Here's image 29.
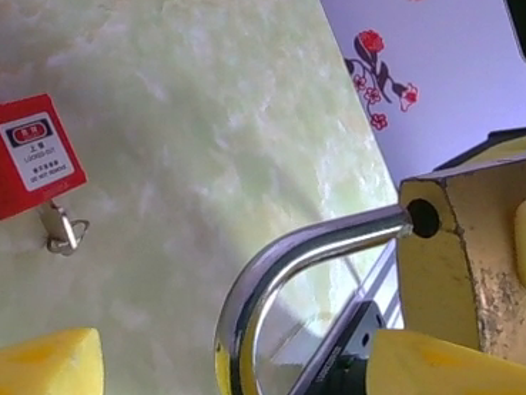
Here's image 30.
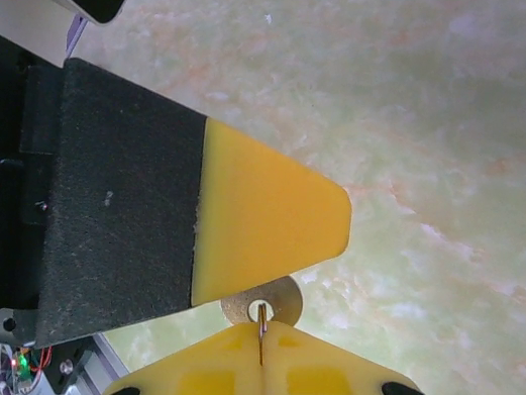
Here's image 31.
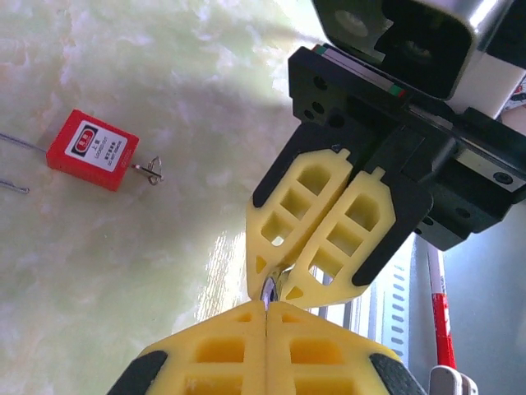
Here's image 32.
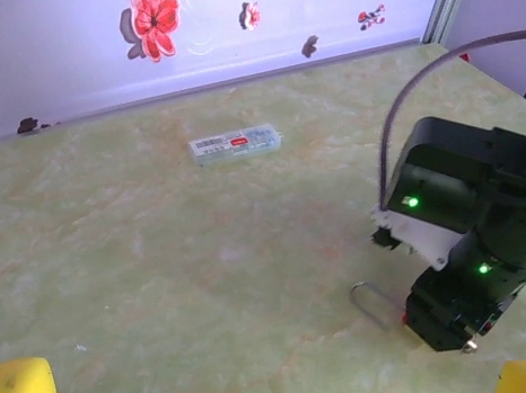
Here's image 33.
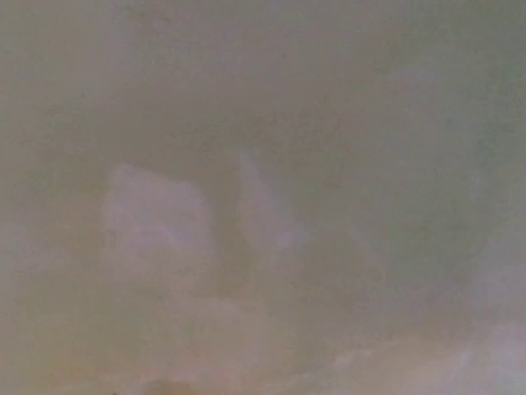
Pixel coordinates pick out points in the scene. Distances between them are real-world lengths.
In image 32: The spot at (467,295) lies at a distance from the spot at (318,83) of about 0.503 m.
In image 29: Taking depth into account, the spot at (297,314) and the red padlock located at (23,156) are 0.244 m apart.
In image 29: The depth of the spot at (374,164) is 0.607 m.
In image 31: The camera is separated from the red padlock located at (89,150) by 0.209 m.
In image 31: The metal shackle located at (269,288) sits 0.117 m from the camera.
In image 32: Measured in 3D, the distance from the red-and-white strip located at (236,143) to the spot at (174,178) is 0.098 m.
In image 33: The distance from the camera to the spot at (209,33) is 0.075 m.
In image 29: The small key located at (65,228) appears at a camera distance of 0.243 m.
